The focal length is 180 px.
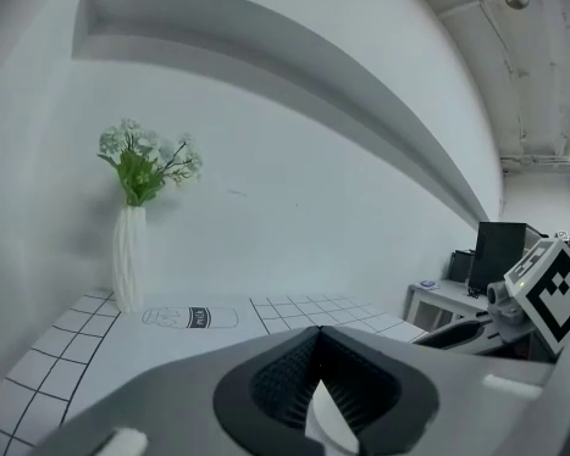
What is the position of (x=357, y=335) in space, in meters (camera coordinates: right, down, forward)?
(0.037, 0.059, 0.085)

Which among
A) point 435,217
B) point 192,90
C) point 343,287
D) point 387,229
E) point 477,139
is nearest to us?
point 192,90

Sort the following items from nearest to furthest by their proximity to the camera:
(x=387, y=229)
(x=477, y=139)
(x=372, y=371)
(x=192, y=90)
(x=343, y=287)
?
(x=372, y=371)
(x=192, y=90)
(x=343, y=287)
(x=387, y=229)
(x=477, y=139)

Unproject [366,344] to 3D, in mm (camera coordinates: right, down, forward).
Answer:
(38, 58, 74)

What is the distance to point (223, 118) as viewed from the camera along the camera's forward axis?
447 mm

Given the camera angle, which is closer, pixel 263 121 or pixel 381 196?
pixel 263 121

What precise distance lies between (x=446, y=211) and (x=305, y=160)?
1205mm

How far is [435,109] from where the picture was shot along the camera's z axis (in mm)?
612

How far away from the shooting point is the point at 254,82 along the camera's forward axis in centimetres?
46.2

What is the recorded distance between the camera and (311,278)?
59.4 centimetres

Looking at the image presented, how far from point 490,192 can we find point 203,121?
9.181 feet

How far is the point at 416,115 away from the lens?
536 millimetres

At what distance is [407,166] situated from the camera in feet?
2.513

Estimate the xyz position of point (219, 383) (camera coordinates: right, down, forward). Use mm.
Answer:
(-27, 56, 55)

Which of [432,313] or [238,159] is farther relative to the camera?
[432,313]

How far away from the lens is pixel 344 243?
2.101 ft

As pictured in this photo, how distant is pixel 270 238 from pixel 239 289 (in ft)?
0.548

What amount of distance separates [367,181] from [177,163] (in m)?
0.620

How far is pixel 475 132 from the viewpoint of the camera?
0.994 metres

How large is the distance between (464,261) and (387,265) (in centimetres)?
103.0

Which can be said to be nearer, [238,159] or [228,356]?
[228,356]

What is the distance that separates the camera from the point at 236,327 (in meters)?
0.349

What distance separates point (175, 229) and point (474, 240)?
2.828 meters
